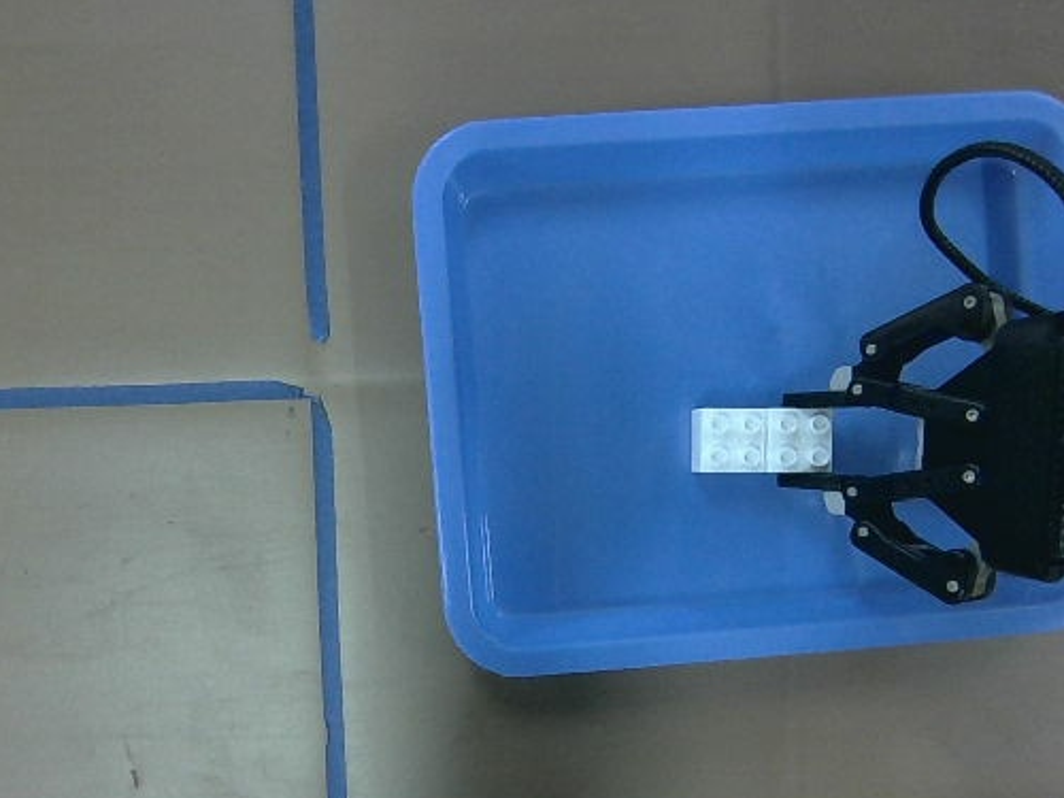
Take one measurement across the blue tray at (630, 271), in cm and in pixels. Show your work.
Real size: about 26.4 cm
Opposite edges: (750, 107), (782, 651)
Size in the image = sqrt((782 - 750)^2 + (651 - 107)^2) = 545 px
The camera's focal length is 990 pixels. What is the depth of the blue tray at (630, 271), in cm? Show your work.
Distance from the camera = focal length * real size / size in the image = 990 * 26.4 / 545 = 48.0 cm
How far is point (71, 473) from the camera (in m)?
0.496
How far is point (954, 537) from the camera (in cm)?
50.7
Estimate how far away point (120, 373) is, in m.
0.494
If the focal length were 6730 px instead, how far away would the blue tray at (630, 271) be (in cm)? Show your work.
Distance from the camera = focal length * real size / size in the image = 6730 * 26.4 / 545 = 326.0 cm
